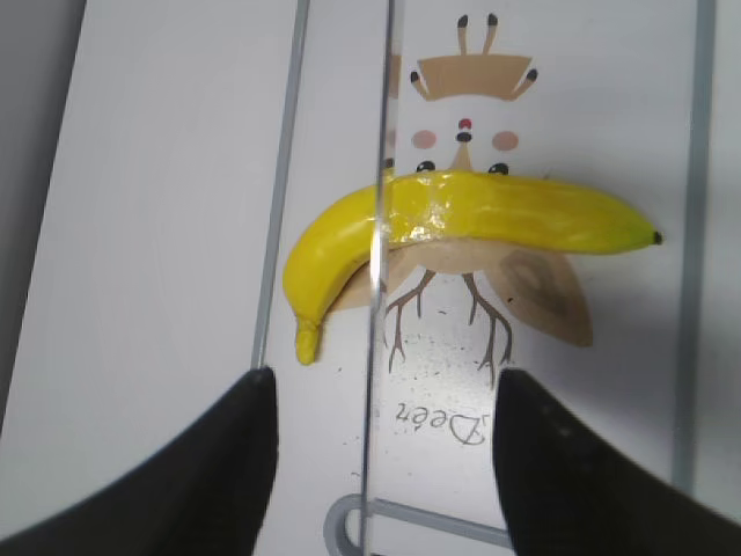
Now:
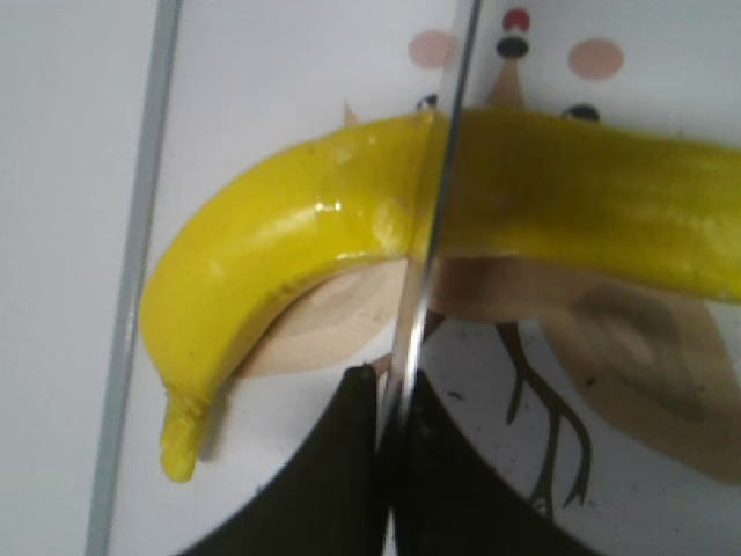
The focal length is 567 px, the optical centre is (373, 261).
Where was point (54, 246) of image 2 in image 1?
[230, 254]
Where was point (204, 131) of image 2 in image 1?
[308, 187]
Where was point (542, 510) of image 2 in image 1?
[488, 367]
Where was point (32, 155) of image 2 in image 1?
[216, 206]
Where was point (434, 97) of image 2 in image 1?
[426, 162]
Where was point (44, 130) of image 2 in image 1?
[222, 192]
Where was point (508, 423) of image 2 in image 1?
[470, 324]
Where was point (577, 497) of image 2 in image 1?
[505, 359]
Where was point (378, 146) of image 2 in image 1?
[393, 189]
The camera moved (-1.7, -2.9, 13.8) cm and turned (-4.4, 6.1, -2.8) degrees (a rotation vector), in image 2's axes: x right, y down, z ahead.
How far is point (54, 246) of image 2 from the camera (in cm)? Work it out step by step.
In image 1: (230, 254)
Lens distortion: small
Without the rotation = (230, 254) rotated by (4.4, -6.1, 2.8) degrees = (165, 201)
Shift in x = 165 − 54 = 111 px
Pixels from centre = 165 − 373 = -208 px
Depth = (focal length × move right − pixels from centre × move ahead) ÷ shift = (567 × (-1.7) − (-208) × 13.8) ÷ 111 = (-963.9 − (-2870.4)) ÷ 111 = 1906.5 ÷ 111 = 17.2 cm
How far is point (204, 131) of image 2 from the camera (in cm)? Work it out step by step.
In image 1: (308, 187)
Lens distortion: small
Without the rotation = (308, 187) rotated by (4.4, -6.1, 2.8) degrees = (249, 136)
Shift in x = 249 − 204 = 45 px
Pixels from centre = 249 − 373 = -124 px
Depth = (focal length × move right − pixels from centre × move ahead) ÷ shift = (567 × (-1.7) − (-124) × 13.8) ÷ 45 = (-963.9 − (-1711.2)) ÷ 45 = 747.3 ÷ 45 = 16.6 cm
